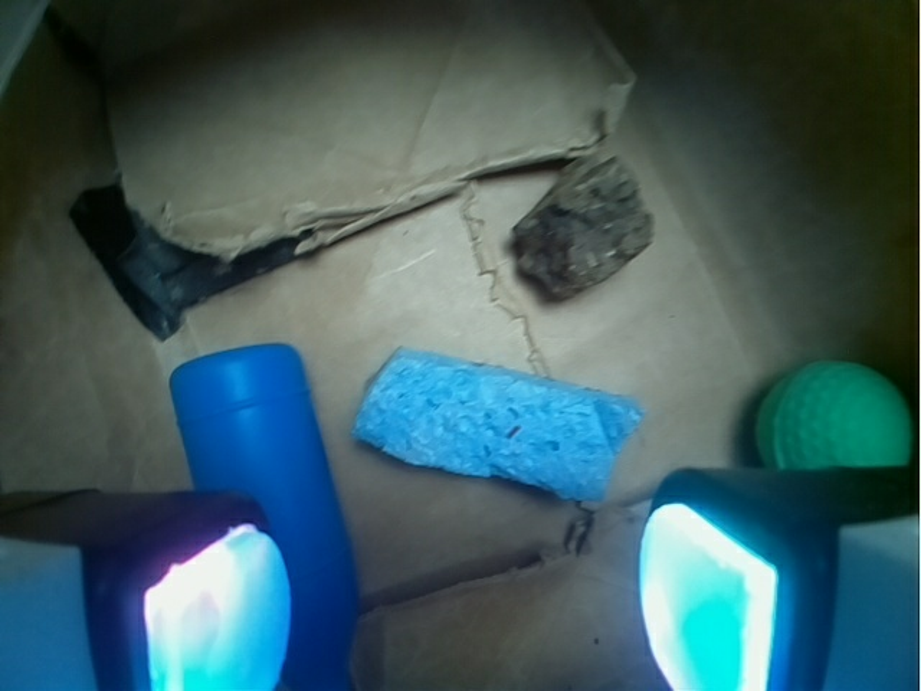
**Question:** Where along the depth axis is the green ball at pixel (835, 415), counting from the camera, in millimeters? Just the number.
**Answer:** 112

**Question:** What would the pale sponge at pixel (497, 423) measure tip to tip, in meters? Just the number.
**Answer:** 0.066

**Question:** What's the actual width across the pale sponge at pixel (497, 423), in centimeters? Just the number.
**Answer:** 2.8

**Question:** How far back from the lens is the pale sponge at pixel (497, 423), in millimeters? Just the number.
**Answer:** 119

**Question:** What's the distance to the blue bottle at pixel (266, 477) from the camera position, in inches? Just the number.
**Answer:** 4.4

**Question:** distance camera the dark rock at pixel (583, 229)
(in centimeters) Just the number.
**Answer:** 12.2

